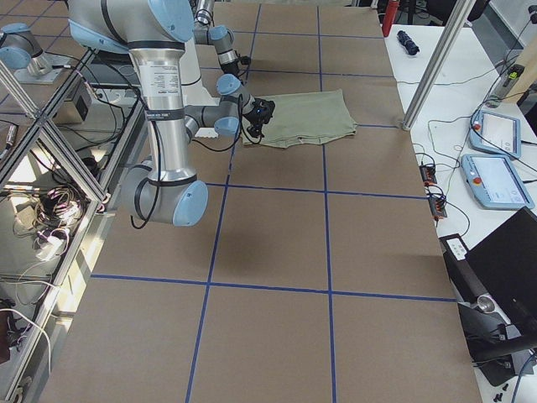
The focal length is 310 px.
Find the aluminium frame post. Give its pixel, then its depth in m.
(457, 22), 1.032 m
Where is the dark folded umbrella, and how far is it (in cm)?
(406, 42), 202.1 cm
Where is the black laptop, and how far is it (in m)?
(496, 276), 0.914 m
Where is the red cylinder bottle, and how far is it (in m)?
(390, 13), 1.992 m
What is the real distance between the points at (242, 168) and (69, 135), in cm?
184.6
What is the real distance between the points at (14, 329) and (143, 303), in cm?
115.9
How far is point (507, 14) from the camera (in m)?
3.454
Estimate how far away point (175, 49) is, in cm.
63.7
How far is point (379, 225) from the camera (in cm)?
115.1
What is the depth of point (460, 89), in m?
1.789
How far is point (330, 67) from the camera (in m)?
1.727
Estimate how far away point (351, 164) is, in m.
1.322
